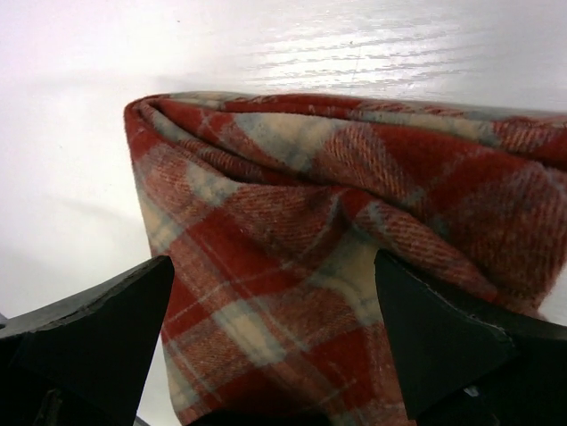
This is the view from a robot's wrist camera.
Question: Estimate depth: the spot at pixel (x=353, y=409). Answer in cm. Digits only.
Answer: 17.9

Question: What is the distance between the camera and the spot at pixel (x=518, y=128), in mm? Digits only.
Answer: 112

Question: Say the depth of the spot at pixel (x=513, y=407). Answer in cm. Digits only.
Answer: 6.2

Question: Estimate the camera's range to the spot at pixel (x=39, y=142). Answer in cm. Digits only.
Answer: 34.1

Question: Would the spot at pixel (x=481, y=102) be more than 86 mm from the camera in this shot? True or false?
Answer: true

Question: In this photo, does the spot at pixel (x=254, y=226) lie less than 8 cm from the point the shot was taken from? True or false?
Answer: false

